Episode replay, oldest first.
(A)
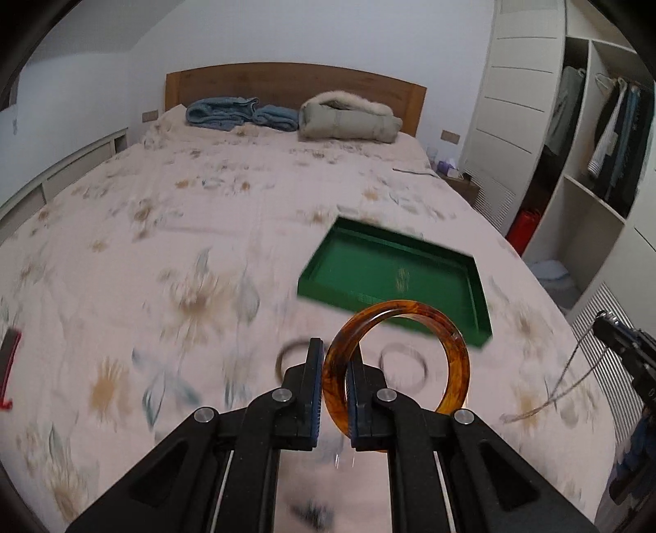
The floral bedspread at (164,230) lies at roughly forty-four centimetres from the camera.
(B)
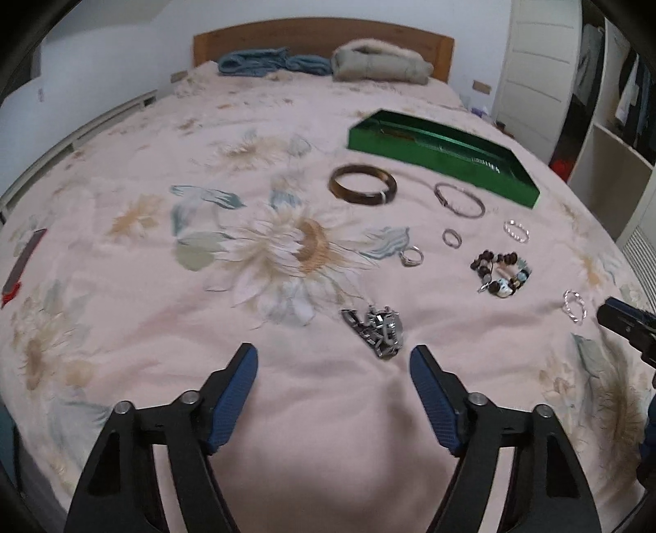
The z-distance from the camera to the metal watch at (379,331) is fifteen centimetres.
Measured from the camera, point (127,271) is sixteen centimetres away.
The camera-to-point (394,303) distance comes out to seventeen centimetres.
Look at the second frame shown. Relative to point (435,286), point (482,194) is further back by eleven centimetres.
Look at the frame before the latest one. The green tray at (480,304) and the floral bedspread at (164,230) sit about sixty-four centimetres from each other.
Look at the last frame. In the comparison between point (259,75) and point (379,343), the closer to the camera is point (379,343).
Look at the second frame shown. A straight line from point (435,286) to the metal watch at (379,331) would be six centimetres long.
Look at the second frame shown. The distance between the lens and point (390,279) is eighteen centimetres.
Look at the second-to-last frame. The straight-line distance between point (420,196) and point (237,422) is eighty-seven centimetres.
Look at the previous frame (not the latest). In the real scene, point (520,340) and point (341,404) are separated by forty-two centimetres, point to point.
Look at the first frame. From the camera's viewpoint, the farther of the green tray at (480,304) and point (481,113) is point (481,113).
